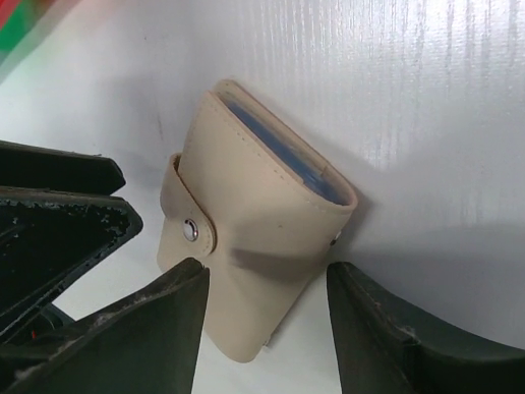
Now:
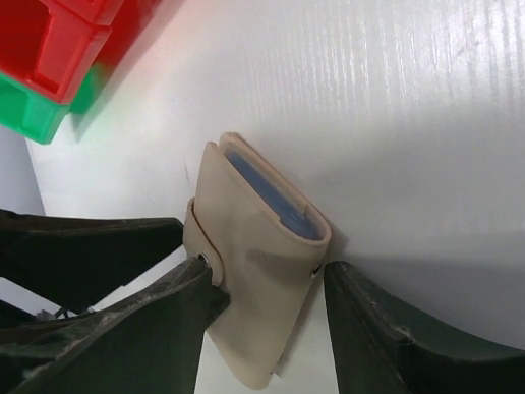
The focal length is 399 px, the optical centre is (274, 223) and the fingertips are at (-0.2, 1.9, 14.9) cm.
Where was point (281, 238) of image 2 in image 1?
[298, 200]
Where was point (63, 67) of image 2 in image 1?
out of view
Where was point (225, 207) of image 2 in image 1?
[224, 165]
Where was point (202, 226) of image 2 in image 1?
[190, 188]
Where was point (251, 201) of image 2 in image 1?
[262, 158]
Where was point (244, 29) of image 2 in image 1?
out of view
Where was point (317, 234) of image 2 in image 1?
[339, 199]
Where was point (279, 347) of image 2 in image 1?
[275, 319]
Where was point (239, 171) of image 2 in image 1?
[246, 124]
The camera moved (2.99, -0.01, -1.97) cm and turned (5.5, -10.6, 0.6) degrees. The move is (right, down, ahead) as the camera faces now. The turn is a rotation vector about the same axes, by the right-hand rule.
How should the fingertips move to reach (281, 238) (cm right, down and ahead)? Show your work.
Match in image 1: (298, 200)
Lens distortion: small
Corrected for the turn = (298, 200) rotated by (-5.5, 10.6, -0.6) degrees = (374, 238)
Disparity in x = 374 − 281 = 93 px
Pixels from centre = 374 − 274 = 100 px
Depth = (focal length × move right − pixels from centre × move ahead) ÷ disparity = (399 × 2.99 − 100 × (-1.97)) ÷ 93 = (1193.01 − (-197)) ÷ 93 = 1390.01 ÷ 93 = 14.9 cm
Right of the camera = (x − centre x) × depth ÷ focal length = (281 − 274) × 14.9 ÷ 399 = 0.3 cm
Down from the camera = (y − centre y) × depth ÷ focal length = (238 − 223) × 14.9 ÷ 399 = 0.6 cm
Offset = (right, down, depth) − fingertips = (0.3, 0.6, 14.9) − (-0.2, 1.9, 14.9) = (0.5, -1.3, 0.0) cm
Between the fingers? maybe
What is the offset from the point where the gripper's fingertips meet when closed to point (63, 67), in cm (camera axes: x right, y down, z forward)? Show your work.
Match in image 1: out of view, so can't triangulate
Depth ≈ 24.5 cm
Right of the camera ≈ -13.2 cm
Down from the camera ≈ -9.8 cm
Offset = (right, down, depth) − fingertips = (-13.2, -9.8, 24.5) − (-0.2, 1.9, 14.9) = (-13.0, -11.7, 9.6) cm
Between the fingers? no
